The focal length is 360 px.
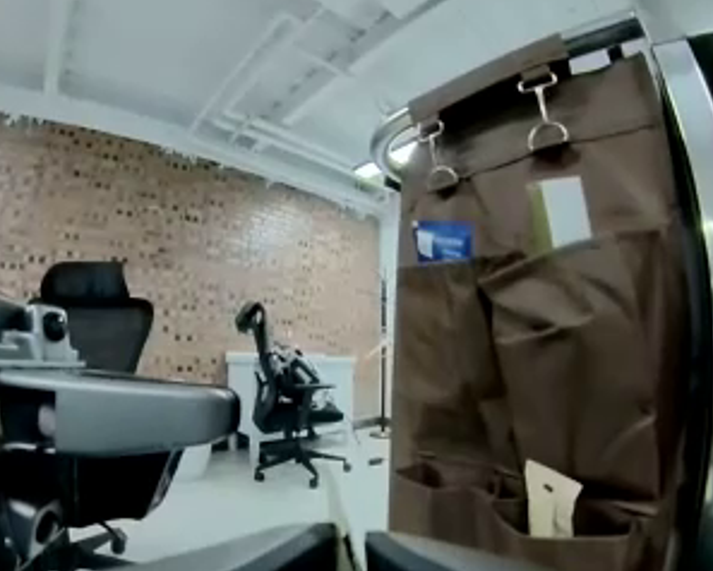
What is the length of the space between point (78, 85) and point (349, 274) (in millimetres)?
2956

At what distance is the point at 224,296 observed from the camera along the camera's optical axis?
2913 millimetres

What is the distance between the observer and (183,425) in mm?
131

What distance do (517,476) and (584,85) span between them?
1.047 ft

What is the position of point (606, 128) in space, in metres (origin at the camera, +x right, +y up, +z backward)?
(0.186, 0.124, -0.239)

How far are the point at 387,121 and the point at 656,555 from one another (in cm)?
45.7

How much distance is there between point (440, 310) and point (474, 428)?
0.341ft

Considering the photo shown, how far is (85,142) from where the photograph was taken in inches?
91.81

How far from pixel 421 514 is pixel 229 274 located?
9.583 ft

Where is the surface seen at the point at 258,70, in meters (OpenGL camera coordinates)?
(-0.644, 1.458, -2.277)

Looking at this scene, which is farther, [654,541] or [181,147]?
[181,147]

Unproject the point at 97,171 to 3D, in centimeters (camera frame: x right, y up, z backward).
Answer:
(-192.0, 91.3, -237.5)

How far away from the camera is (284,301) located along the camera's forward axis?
3283 mm

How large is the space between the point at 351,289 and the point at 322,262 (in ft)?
1.412

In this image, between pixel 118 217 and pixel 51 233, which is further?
pixel 118 217

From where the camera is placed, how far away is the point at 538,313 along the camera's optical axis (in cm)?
21.2

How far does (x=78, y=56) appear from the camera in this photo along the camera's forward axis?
2008 mm

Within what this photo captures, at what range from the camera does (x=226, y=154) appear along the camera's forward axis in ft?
9.922

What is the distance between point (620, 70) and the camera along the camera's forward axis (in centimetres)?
23.3

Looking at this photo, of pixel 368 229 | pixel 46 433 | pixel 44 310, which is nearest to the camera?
pixel 46 433

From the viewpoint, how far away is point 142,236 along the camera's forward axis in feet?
8.365

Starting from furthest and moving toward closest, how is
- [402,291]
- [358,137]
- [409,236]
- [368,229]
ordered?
[368,229], [358,137], [409,236], [402,291]

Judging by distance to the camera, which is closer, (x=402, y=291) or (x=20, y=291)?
(x=402, y=291)
